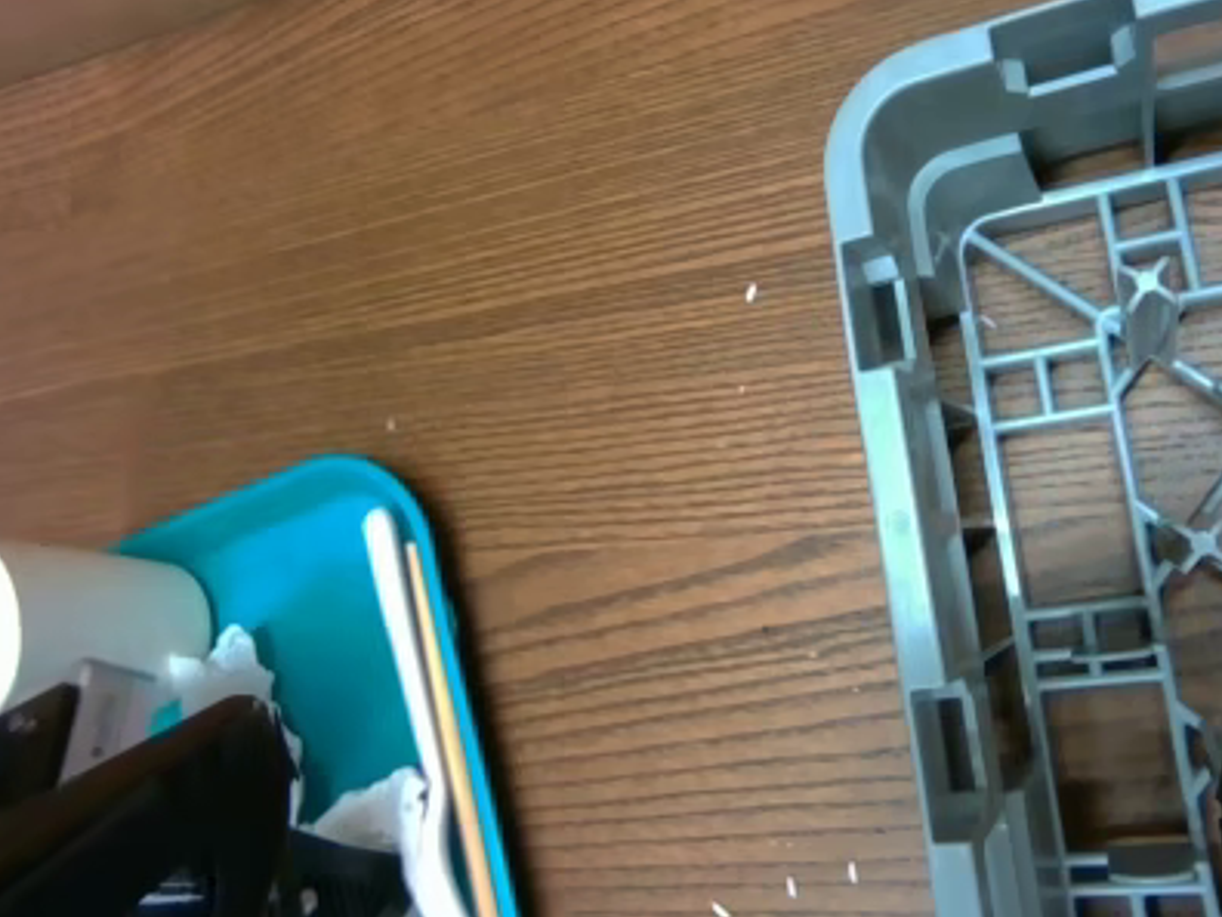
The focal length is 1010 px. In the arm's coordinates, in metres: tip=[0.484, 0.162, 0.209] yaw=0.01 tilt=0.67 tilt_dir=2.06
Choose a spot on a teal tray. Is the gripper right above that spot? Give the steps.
Teal tray: at (273, 544)
Where the gripper would land: (954, 642)
Gap right in the image ≈ -0.283 m
Gap up in the image ≈ 0.017 m
Image right, in the arm's axes = (cos(yaw), sin(yaw)) = (cos(0.01), sin(0.01)) = (1.000, 0.010)
Image up, in the arm's axes = (-sin(yaw), cos(yaw)) = (-0.010, 1.000)
Move = gap right × image right + gap up × image up = -0.283 × (1.000, 0.010) + 0.017 × (-0.010, 1.000) = (-0.283, 0.014) m
Target = tip + move = (0.484, 0.162) + (-0.283, 0.014) = (0.201, 0.176) m
Length of the move = √((-0.283)² + 0.014²) = 0.283 m
Lined up (within 0.02 m)? 0.283 ≥ 0.02, so no
